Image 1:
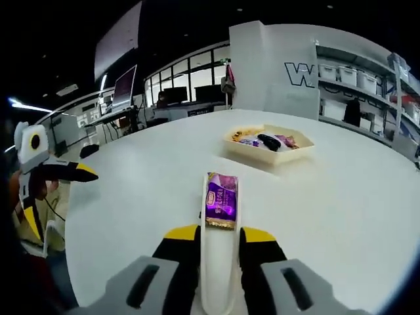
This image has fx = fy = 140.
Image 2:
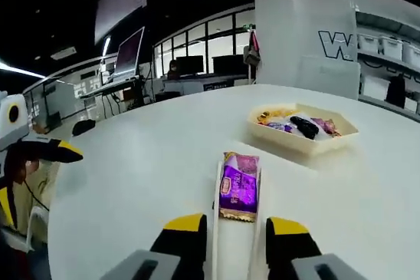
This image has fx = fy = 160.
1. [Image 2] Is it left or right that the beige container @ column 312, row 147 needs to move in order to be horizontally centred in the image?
Left.
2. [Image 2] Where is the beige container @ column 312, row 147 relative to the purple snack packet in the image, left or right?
Right.
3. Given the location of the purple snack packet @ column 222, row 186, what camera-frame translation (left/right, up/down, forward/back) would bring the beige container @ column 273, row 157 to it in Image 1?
Left: 8.4 cm / down: 3.5 cm / back: 5.9 cm.
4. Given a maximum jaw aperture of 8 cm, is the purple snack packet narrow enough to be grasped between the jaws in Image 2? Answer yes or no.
Yes.
